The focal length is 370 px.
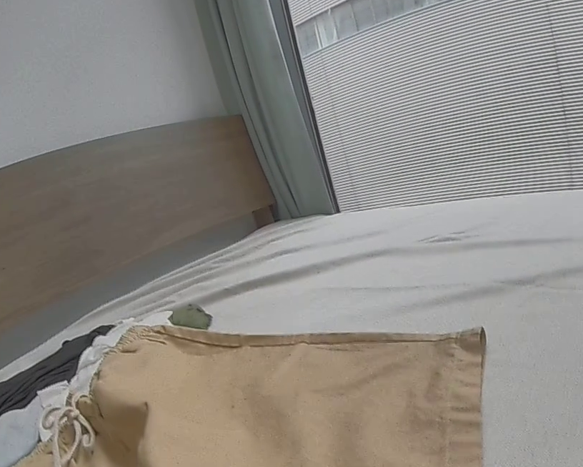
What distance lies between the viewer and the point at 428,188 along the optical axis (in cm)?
117.5

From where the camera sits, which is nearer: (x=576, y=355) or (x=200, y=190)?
(x=576, y=355)

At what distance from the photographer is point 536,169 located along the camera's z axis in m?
0.917

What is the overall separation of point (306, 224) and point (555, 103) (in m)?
0.850

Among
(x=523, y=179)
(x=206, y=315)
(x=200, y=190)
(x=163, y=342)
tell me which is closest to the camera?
(x=163, y=342)

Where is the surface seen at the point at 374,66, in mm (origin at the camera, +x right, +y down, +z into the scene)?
(250, -576, 1239)

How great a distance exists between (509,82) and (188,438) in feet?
3.729

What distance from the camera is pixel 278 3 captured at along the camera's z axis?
4.560ft

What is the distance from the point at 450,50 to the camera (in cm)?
104.4

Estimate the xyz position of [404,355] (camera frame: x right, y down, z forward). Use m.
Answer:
(0.098, 0.107, 0.306)

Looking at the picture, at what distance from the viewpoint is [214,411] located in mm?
325

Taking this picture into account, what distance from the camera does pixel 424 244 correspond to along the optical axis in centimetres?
61.1

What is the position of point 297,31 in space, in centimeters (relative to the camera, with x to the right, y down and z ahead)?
(-1.3, -77.8, 142.4)

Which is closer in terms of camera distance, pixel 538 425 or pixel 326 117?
pixel 538 425

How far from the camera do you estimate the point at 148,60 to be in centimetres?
135.5

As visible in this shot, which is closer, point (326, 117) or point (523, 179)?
point (523, 179)

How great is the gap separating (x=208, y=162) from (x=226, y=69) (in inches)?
15.27

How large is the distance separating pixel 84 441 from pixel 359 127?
1.230m

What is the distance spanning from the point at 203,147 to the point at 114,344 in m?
1.012

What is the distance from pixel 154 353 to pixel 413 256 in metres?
0.401

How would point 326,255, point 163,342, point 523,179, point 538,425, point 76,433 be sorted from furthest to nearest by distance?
point 523,179 > point 326,255 > point 163,342 > point 76,433 > point 538,425

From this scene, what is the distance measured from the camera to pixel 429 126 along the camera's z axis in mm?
1140

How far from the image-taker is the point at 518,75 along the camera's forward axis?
913mm
